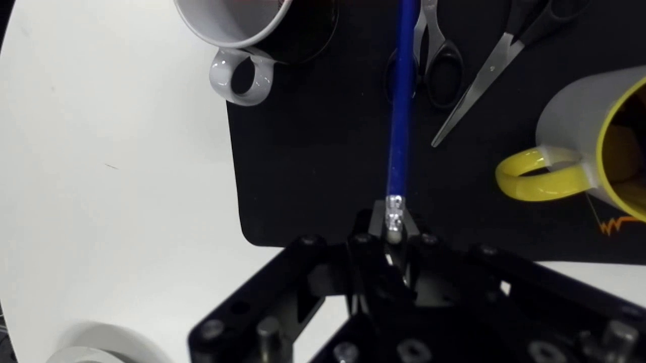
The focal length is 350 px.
What's the camera's distance to the spot at pixel (235, 319)?
1: 49 mm 2: 87 mm
2

Find out if the spot at pixel (224, 280) is farther than 600 mm from the camera
1: Yes 2: No
2

Order the spot at pixel (365, 20) and the spot at pixel (192, 153) by distance to the camera: which is closest?
1: the spot at pixel (192, 153) 2: the spot at pixel (365, 20)
2

